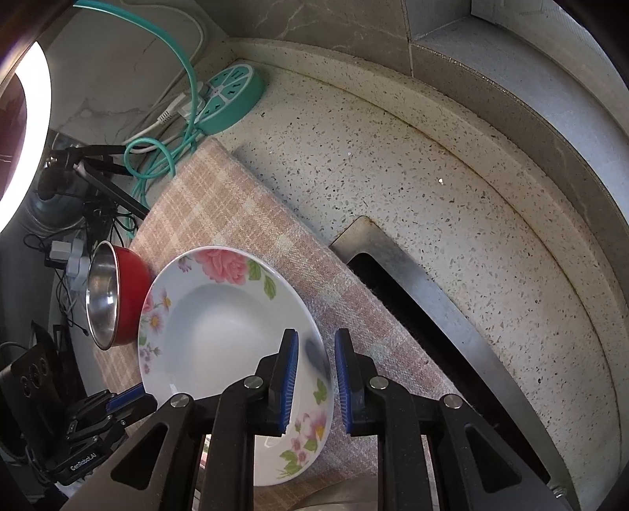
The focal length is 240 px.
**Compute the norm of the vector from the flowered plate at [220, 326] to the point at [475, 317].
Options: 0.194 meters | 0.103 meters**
0.194 meters

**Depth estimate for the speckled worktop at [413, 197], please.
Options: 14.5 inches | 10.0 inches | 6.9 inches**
6.9 inches

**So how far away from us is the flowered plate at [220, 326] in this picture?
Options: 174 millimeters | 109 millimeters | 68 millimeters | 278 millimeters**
174 millimeters

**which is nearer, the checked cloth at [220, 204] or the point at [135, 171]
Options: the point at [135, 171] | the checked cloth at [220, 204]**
the checked cloth at [220, 204]

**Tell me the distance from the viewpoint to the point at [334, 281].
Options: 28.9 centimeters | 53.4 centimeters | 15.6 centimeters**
15.6 centimeters

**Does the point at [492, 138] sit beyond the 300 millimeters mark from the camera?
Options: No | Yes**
No

